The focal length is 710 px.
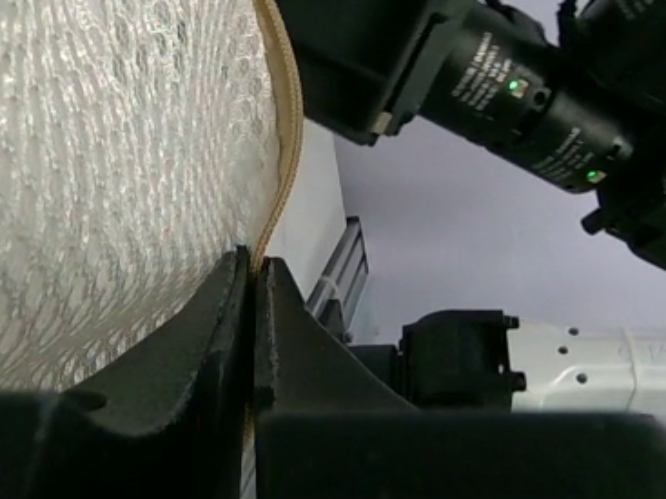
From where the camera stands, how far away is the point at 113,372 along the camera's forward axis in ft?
0.280

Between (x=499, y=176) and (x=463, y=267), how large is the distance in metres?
0.114

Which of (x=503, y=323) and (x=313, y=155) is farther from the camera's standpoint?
(x=313, y=155)

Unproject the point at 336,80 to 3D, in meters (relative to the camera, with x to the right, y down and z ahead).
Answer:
(0.001, -0.061, 0.254)

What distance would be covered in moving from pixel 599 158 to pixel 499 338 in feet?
0.757

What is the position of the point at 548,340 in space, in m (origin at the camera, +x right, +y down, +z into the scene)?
(0.150, 0.062, 0.516)

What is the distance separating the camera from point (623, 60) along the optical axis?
27.8 cm

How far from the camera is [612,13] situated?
280 millimetres

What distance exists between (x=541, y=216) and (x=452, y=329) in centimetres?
31.5

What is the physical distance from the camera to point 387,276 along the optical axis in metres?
0.853

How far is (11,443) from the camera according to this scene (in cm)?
3.3

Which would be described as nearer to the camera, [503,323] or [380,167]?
[503,323]

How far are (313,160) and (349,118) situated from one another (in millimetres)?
396

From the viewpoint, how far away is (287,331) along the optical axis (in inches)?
3.97

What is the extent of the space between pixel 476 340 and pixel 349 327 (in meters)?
0.227

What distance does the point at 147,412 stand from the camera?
0.233 feet

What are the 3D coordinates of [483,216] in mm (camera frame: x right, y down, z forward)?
(167, -38, 807)

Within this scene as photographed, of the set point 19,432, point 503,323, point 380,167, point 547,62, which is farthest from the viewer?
point 380,167

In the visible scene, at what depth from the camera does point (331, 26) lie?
0.811 ft

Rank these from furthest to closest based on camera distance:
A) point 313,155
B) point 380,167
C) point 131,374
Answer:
point 380,167
point 313,155
point 131,374

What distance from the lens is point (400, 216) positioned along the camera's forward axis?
0.823 m

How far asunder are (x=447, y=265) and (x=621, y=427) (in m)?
0.808

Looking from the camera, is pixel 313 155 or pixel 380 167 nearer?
pixel 313 155
